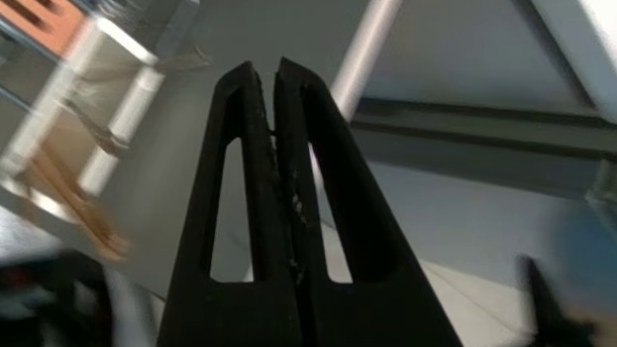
1. What's the depth of point column 32, row 153 in this frame in centimeters?
48.8 centimetres.
2. For this image, determine the depth of point column 4, row 176. [centimeters]
46.7 centimetres.
3. For point column 71, row 285 and point column 30, row 196, which is farther from the camera?
Point column 71, row 285.
4. Which sits closer to the camera, point column 126, row 98 or point column 540, row 81, in this frame?
Point column 126, row 98.
